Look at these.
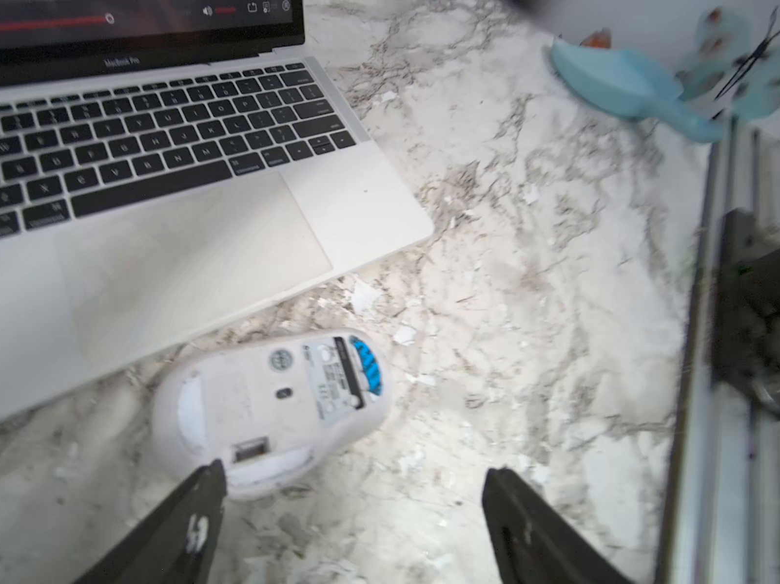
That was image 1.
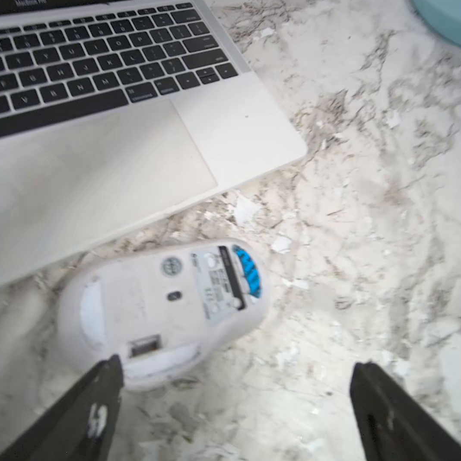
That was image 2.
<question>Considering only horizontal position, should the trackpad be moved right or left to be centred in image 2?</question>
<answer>right</answer>
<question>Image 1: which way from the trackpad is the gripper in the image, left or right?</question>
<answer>right</answer>
